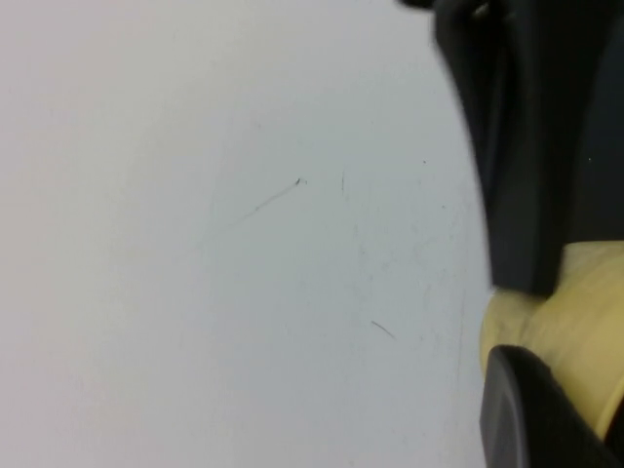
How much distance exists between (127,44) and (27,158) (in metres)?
0.122

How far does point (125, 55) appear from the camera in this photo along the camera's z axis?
0.486 meters

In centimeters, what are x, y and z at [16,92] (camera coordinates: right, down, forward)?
(-22.6, -11.2, 45.2)

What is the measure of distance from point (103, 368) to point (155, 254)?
9.7cm

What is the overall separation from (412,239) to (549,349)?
1.489 ft

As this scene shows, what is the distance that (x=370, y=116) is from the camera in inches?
21.74

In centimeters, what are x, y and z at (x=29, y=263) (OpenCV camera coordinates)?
(-21.4, 1.8, 45.0)

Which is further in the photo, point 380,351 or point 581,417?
point 380,351

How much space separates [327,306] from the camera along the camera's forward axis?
53.0 centimetres

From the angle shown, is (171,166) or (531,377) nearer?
(531,377)

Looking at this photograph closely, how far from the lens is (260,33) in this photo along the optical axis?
1.729 feet

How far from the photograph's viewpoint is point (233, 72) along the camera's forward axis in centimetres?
51.9

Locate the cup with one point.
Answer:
(585,312)

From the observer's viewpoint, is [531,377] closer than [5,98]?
Yes

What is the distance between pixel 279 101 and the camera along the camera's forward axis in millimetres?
530

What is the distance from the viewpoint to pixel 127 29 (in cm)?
48.6

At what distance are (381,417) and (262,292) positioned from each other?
6.37 inches

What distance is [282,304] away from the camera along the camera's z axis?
0.522 metres
